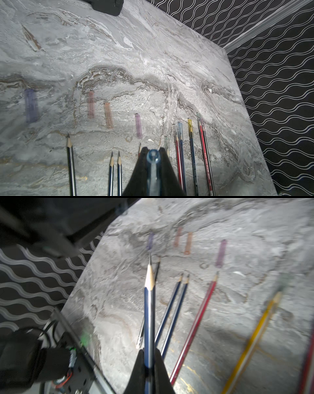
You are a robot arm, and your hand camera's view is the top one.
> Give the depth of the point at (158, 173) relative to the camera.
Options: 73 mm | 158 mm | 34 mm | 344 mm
73 mm
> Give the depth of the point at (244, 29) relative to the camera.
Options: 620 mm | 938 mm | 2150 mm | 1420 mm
620 mm
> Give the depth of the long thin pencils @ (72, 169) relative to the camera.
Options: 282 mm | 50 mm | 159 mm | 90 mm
159 mm
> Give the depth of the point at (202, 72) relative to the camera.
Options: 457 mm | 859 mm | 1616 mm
457 mm
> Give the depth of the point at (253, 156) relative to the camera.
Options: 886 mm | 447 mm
447 mm
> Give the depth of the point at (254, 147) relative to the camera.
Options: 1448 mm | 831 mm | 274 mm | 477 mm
477 mm
